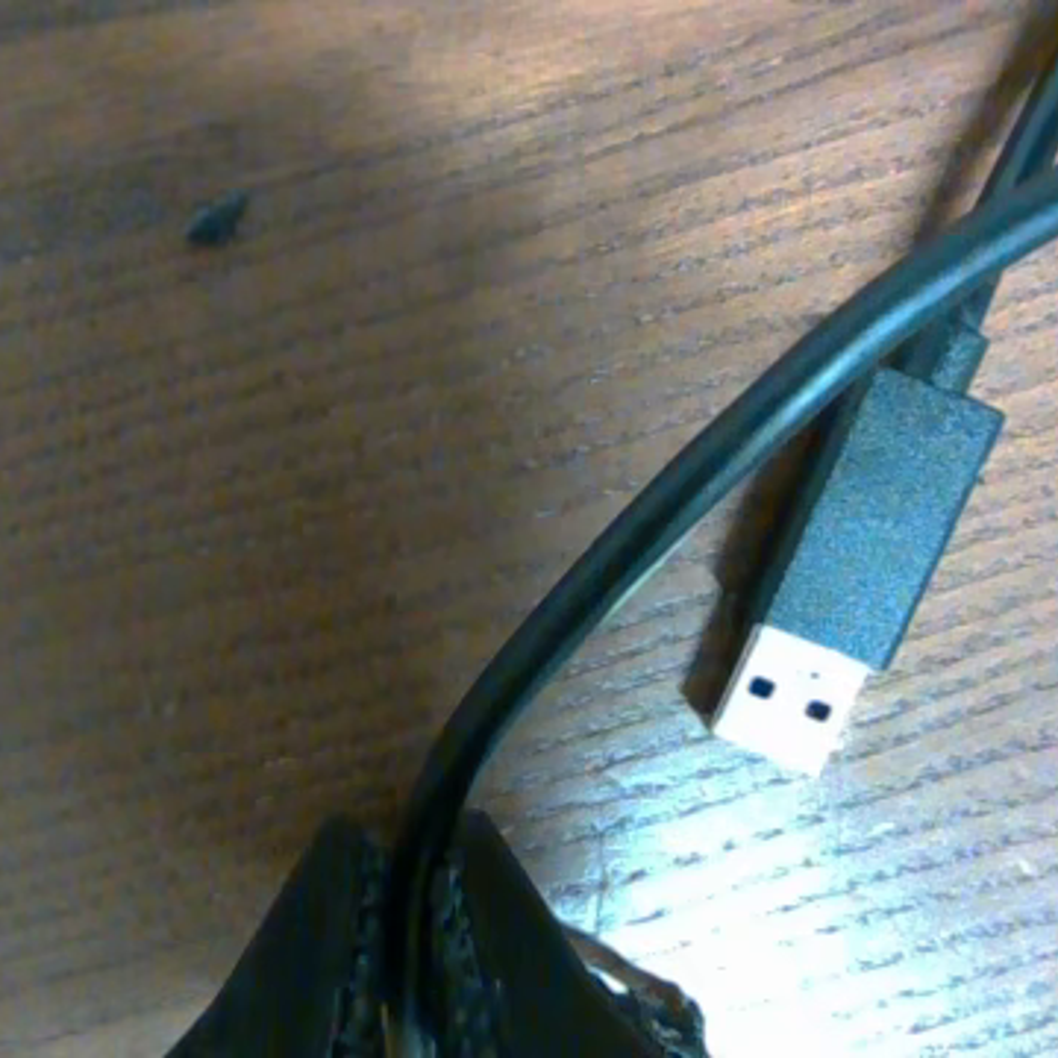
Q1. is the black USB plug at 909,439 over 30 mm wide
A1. No

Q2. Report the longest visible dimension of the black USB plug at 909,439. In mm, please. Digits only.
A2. 39

